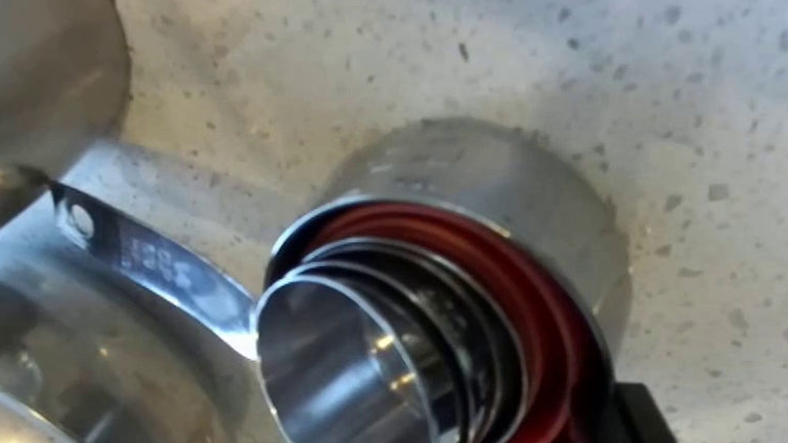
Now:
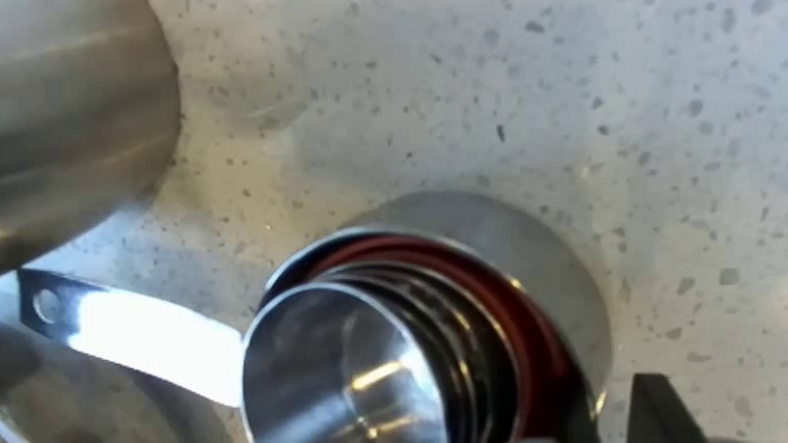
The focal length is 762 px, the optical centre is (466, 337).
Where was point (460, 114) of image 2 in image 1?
[418, 33]
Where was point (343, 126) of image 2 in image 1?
[296, 50]
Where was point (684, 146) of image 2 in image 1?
[663, 57]
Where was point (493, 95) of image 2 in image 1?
[451, 11]
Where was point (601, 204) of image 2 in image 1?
[578, 123]
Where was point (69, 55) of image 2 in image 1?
out of view
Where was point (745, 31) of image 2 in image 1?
out of view
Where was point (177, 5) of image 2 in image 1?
out of view
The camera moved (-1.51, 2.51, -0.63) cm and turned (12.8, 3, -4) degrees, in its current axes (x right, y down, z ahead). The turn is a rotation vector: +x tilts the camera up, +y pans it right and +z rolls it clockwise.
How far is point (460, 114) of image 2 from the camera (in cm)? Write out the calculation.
In image 1: (418, 33)
Lens distortion: small
Corrected for the turn = (418, 33) rotated by (-12.8, -3, 4) degrees = (396, 212)
Parallax in y = 212 − 114 = 98 px
Pixels from centre = 212 − 337 = -125 px
Depth = (focal length × move down − pixels from centre × move ahead) ÷ parallax = (762 × 2.51 − (-125) × (-0.63)) ÷ 98 = (1912.62 − 78.75) ÷ 98 = 1833.87 ÷ 98 = 18.7 cm
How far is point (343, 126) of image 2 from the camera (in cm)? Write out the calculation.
In image 1: (296, 50)
Lens distortion: small
Corrected for the turn = (296, 50) rotated by (-12.8, -3, 4) degrees = (278, 218)
Parallax in y = 218 − 126 = 92 px
Pixels from centre = 218 − 337 = -119 px
Depth = (focal length × move down − pixels from centre × move ahead) ÷ parallax = (762 × 2.51 − (-119) × (-0.63)) ÷ 92 = (1912.62 − 74.97) ÷ 92 = 1837.65 ÷ 92 = 20.0 cm
